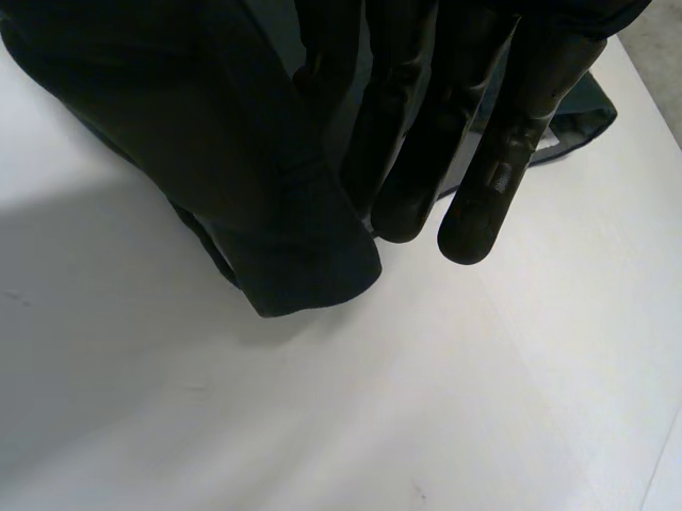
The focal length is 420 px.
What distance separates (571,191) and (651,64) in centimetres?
39.5

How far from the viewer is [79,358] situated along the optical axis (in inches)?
5.08

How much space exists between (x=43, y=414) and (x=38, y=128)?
0.096 m

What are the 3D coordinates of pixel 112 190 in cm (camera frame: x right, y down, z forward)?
(-8.1, -2.2, 15.1)

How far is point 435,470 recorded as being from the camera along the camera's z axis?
18.7 cm

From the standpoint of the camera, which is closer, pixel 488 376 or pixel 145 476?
pixel 145 476

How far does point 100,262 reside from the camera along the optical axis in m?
0.141

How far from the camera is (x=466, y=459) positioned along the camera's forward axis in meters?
0.198

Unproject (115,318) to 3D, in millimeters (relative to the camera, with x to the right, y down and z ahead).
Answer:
(-73, 22, 138)

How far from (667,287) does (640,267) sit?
0.158 feet

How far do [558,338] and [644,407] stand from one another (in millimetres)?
102

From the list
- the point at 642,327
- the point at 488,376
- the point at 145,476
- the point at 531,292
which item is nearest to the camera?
the point at 145,476

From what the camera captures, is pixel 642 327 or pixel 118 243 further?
pixel 642 327

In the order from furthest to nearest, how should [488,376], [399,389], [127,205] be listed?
[488,376] > [399,389] > [127,205]

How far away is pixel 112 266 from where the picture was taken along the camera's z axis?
0.468 feet

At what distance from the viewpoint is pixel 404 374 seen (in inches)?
7.64

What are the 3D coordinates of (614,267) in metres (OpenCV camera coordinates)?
(0.230, 0.013, 0.345)

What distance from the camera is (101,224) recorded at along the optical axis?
14.5 centimetres

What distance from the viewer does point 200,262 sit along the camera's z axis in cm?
15.9

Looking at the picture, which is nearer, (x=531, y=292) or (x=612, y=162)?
(x=531, y=292)

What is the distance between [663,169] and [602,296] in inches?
11.93

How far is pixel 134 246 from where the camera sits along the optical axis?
0.149 metres

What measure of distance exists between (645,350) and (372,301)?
269 mm
